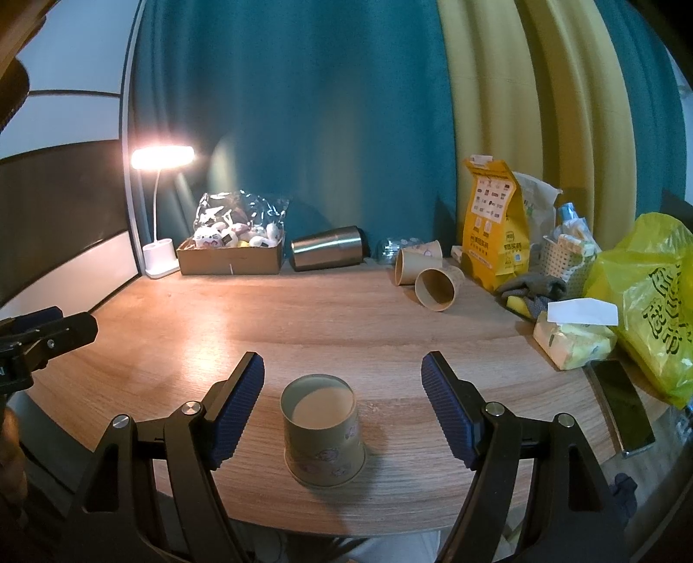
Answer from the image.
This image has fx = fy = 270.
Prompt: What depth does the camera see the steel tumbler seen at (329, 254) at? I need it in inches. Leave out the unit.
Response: 22.5

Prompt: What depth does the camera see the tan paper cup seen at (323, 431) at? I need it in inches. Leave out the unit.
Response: 5.9

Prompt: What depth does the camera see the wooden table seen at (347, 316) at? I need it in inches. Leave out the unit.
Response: 16.5

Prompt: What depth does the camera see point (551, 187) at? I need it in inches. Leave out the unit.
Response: 15.8

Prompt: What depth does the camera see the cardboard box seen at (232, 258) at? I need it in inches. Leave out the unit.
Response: 21.7

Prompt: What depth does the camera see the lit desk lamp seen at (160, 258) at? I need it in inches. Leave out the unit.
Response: 22.3

